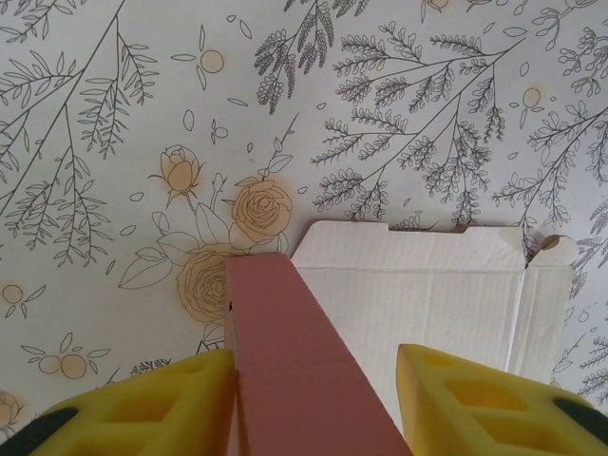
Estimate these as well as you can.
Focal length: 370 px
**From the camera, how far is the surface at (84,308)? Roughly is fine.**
Estimated at 7 in.

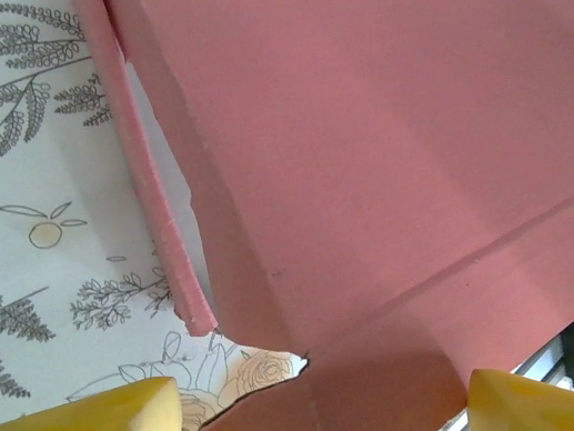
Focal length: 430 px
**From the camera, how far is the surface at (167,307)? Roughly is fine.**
Estimated at 6 in.

